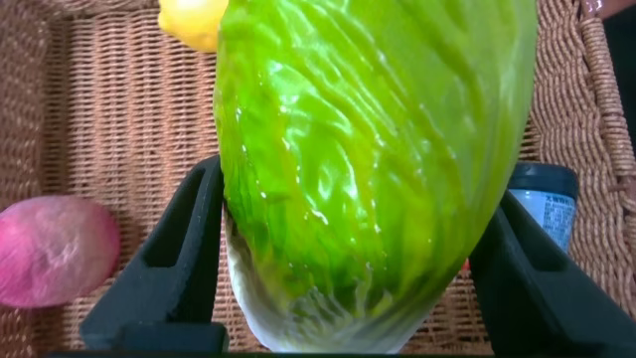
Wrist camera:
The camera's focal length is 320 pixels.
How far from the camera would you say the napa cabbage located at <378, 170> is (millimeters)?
67 mm
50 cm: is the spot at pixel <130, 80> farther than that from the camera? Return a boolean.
false
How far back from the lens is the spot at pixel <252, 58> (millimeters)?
73 mm
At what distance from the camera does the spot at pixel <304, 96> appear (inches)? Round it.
3 in
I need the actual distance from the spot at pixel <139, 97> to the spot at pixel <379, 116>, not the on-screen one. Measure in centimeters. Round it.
26 cm
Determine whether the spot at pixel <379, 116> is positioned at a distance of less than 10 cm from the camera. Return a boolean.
true
